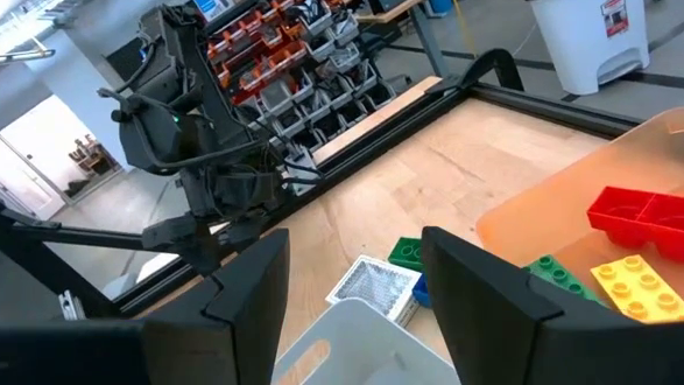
**From the hand camera, give the yellow brick at (646, 299)'s vertical offset from the gripper centerline.**
down 9.9 cm

**How big is the sideways gap from the hand to the green brick at (404, 254), and which way?**
right 7.8 cm

**Going 9.8 cm along the direction the fingers point: short of the green brick at (404, 254) still? (yes/no)**
yes

**To point my fingers straight at the green brick at (404, 254), up or down in my image?**
down

**Side offset from my fingertips to the yellow brick at (646, 299)?**
right 19.6 cm

**The yellow brick at (646, 299) is how far from the camera?**
23.5 cm

